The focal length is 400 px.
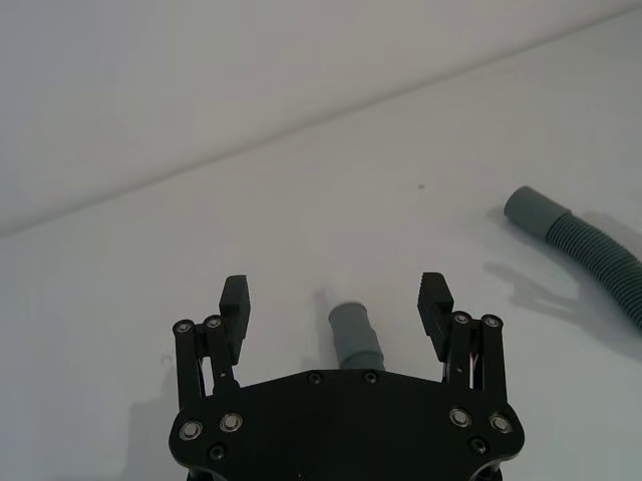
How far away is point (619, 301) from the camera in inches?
9.64

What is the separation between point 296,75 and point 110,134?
185 mm

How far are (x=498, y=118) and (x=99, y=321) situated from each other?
41.7 centimetres

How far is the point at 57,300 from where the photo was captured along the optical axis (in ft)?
0.903

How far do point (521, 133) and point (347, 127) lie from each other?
0.580ft

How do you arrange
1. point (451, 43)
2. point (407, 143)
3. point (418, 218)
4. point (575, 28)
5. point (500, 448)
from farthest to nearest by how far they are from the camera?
1. point (575, 28)
2. point (451, 43)
3. point (407, 143)
4. point (418, 218)
5. point (500, 448)

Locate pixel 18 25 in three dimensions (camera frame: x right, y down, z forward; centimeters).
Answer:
(-20.0, -14.3, 26.0)

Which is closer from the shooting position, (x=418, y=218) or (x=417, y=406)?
(x=417, y=406)

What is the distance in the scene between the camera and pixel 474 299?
0.263 meters

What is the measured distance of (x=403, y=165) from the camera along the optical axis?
14.44 inches

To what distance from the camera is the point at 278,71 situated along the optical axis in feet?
1.264

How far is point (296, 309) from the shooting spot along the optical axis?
0.263 meters

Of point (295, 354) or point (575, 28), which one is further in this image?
point (575, 28)

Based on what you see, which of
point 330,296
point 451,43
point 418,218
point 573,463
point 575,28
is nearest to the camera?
point 573,463

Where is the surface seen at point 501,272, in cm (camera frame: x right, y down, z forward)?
(12.8, 2.2, 27.8)

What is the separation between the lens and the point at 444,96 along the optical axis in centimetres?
45.4

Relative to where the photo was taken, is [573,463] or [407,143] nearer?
[573,463]

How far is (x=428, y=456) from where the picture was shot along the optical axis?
0.087m

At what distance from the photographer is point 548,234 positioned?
0.927ft

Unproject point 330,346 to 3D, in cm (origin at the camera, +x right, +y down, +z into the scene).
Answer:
(0.6, 6.5, 24.5)

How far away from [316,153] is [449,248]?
0.158 m

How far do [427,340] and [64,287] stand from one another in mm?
255

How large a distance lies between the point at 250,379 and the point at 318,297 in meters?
0.070
